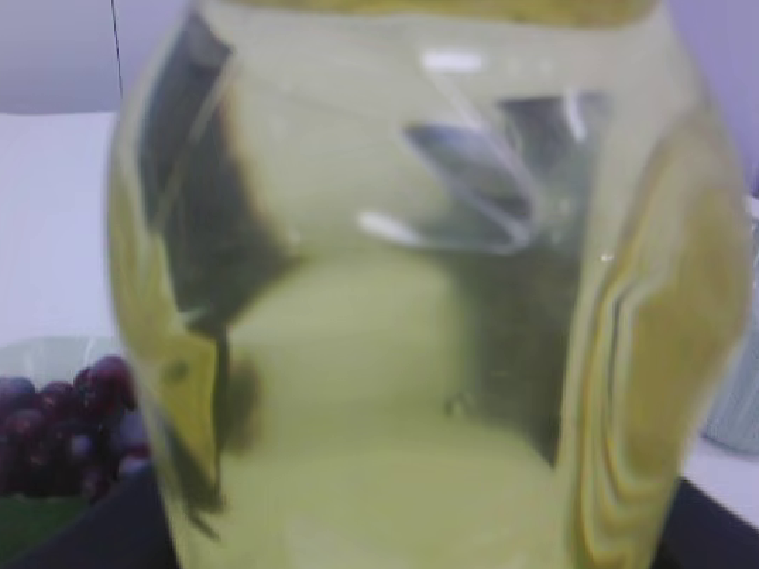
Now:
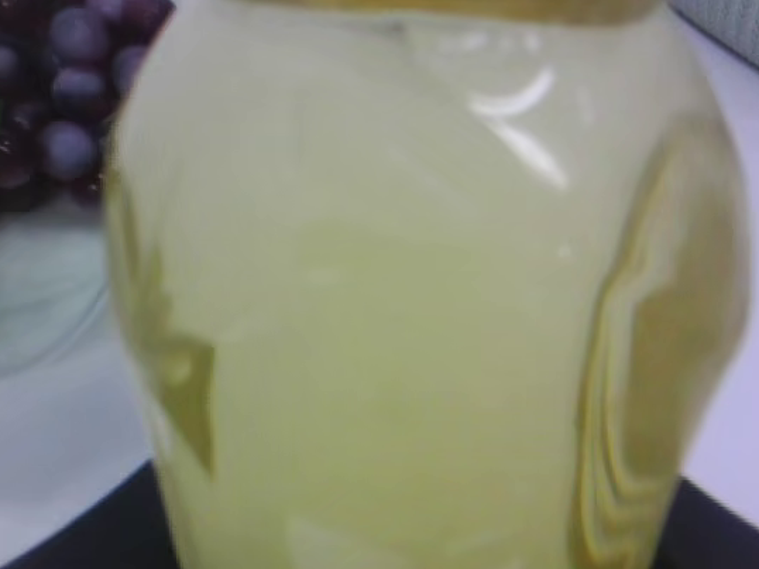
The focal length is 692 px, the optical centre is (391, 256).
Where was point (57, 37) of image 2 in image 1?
[124, 429]
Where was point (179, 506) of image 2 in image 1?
on the gripper
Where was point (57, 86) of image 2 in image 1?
[121, 470]
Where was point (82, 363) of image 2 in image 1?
out of view
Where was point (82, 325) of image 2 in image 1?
out of view
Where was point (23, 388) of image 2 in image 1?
out of view
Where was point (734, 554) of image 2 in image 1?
on the gripper
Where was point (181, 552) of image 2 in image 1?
on the gripper
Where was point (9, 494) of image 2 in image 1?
out of view
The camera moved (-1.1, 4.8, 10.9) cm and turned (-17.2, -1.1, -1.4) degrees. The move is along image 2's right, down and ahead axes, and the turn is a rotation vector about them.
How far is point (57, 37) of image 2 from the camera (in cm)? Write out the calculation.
In image 1: (124, 429)
Lens distortion: small
Corrected for the turn = (124, 429) rotated by (17.2, 1.1, 1.4) degrees = (145, 211)
Shift in y = 211 - 37 = 174 px
Pixels from centre = 211 - 256 = -45 px
Depth = (focal length × move down - pixels from centre × move ahead) / shift = (692 × 4.8 - (-45) × 10.9) / 174 = (3321.6 - (-490.5)) / 174 = 3812.1 / 174 = 21.9 cm
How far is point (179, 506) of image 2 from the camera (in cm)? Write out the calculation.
In image 1: it moves with the camera, so can't triangulate
Depth by eye ≈ 8.2 cm
